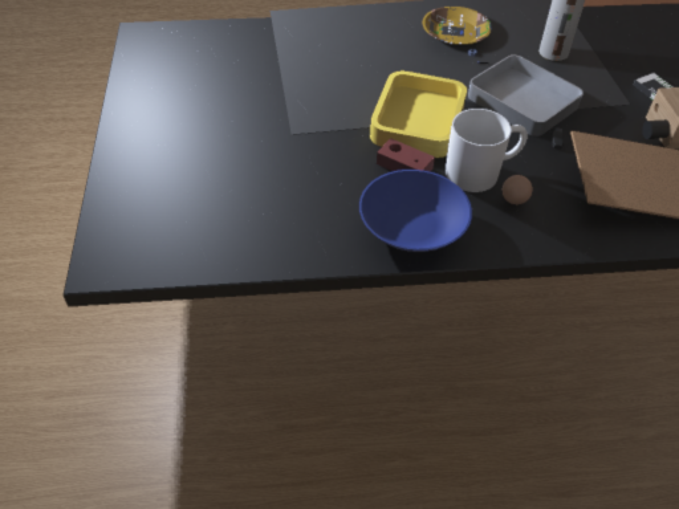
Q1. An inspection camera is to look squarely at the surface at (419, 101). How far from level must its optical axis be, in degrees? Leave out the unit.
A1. 90

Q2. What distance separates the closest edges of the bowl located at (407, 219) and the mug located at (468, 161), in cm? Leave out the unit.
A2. 3

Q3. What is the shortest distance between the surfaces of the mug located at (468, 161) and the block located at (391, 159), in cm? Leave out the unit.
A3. 2

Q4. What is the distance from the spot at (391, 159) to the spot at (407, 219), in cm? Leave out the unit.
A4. 11

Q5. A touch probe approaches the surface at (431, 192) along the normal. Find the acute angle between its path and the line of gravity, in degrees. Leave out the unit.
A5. 42

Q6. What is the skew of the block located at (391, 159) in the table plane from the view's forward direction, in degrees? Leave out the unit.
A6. 58

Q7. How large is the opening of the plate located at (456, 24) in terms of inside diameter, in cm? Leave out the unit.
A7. 12

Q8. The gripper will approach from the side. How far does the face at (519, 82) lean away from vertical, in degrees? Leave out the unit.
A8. 90

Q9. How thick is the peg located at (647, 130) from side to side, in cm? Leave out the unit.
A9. 3

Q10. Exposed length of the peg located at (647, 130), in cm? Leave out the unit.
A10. 3

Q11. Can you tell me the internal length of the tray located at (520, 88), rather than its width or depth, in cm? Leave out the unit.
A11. 15

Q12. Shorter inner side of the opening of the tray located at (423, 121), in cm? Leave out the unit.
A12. 12

